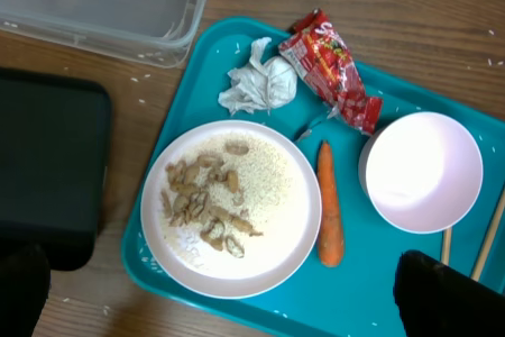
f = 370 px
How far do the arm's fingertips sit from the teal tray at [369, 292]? 15.0 inches
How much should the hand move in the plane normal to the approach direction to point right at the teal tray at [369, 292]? right: 6.5 inches, then down: 10.5 inches
